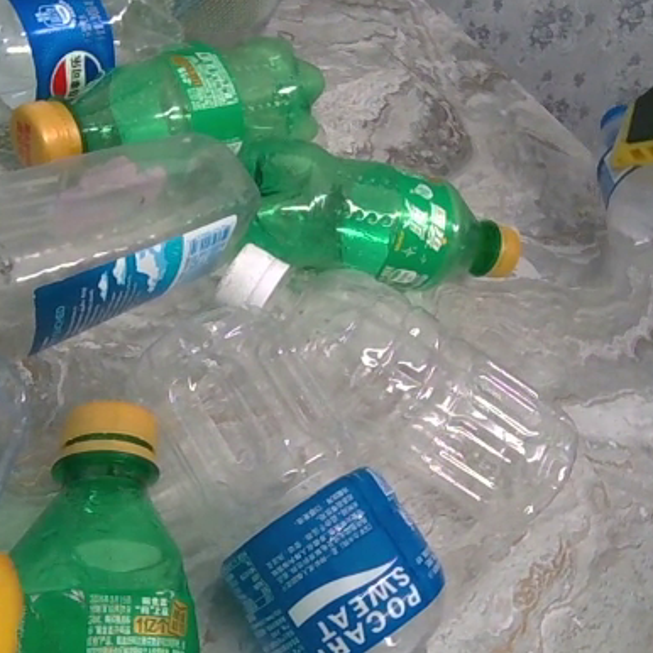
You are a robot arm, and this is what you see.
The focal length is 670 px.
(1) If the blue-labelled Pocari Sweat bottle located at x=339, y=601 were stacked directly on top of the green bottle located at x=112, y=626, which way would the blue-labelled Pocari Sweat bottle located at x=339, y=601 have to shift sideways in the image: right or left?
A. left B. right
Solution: A. left
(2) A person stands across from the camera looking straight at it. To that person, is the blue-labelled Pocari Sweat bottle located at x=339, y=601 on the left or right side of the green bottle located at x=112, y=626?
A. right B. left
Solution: B. left
